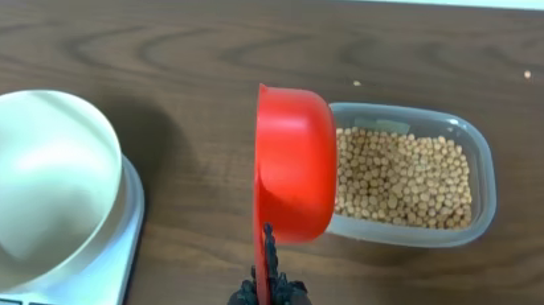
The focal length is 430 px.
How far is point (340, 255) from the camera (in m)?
0.389
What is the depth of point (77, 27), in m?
0.531
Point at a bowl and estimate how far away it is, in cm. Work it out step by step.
Position in the image: (8, 193)
Endpoints: (7, 94), (7, 292)
Span in the image = 292 - 94 = 198 px
Real span ≈ 16.0 cm
Distance = focal length × real span / span in the image = 430 × 16.0 / 198 = 34.7 cm
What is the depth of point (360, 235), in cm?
33.2
